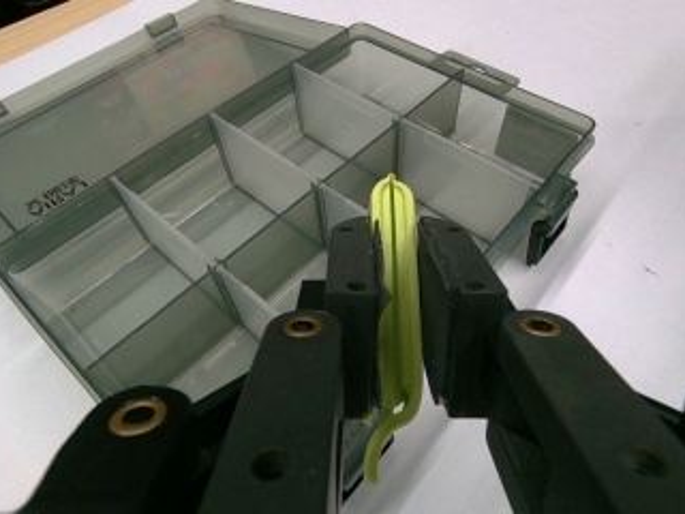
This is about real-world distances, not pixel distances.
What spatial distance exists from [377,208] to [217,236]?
0.13m

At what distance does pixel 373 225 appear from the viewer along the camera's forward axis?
0.321 ft

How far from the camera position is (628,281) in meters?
0.19

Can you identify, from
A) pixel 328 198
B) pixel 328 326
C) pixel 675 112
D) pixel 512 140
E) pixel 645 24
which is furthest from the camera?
pixel 645 24

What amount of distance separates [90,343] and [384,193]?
0.475ft

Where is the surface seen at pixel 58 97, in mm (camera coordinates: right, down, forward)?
(-166, -93, 278)

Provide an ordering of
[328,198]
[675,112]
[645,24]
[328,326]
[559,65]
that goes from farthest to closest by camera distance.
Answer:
[645,24], [559,65], [675,112], [328,198], [328,326]

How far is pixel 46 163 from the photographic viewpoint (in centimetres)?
24.5

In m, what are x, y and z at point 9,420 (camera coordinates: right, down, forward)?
(-0.118, 0.058, 0.170)

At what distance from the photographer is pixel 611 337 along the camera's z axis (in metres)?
0.17

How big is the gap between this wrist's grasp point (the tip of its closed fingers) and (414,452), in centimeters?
7.2

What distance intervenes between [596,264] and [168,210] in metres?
0.19

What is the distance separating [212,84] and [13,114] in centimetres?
11.1

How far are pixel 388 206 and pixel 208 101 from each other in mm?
208

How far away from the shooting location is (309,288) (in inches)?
3.62

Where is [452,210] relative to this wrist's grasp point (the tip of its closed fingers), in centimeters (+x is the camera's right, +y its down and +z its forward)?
(3.4, -2.8, 9.3)

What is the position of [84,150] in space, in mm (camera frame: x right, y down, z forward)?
(-136, -56, 250)

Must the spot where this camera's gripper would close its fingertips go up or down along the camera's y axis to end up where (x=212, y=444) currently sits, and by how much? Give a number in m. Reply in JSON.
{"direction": "down", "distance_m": 0.019}

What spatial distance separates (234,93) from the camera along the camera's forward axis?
0.898ft

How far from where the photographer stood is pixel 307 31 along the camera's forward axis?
0.27 metres

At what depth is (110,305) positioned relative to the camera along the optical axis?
19.4cm

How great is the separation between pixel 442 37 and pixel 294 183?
0.612 feet

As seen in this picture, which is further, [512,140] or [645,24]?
[645,24]

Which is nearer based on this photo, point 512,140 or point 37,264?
point 37,264

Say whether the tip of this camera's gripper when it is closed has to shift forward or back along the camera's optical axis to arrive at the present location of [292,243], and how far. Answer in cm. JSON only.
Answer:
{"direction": "forward", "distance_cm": 6.9}

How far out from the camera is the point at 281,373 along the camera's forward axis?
0.06 metres
